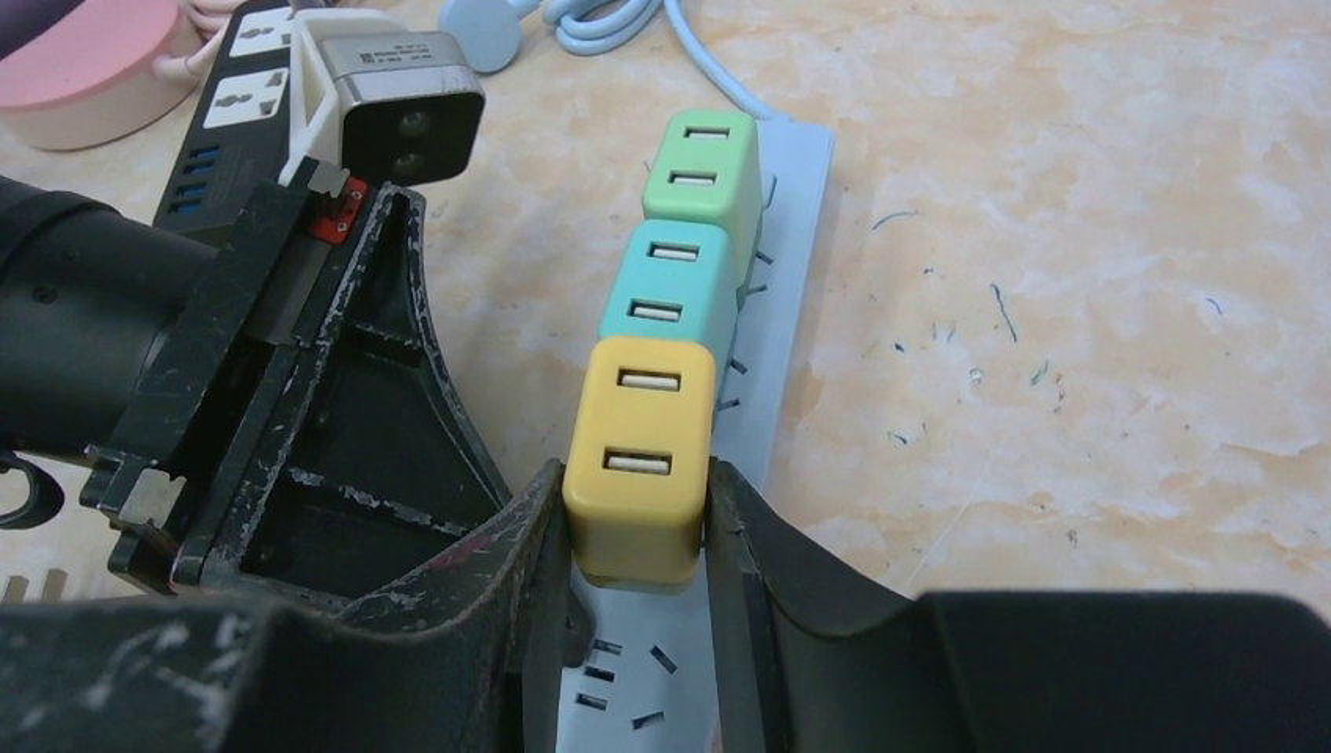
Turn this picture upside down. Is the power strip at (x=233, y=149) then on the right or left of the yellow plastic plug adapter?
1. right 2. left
1
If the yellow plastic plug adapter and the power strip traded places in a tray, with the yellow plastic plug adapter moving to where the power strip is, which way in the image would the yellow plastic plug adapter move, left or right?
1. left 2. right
1
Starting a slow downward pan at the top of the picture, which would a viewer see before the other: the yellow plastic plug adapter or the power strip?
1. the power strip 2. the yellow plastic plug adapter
1
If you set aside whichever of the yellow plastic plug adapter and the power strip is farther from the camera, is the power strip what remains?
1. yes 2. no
2
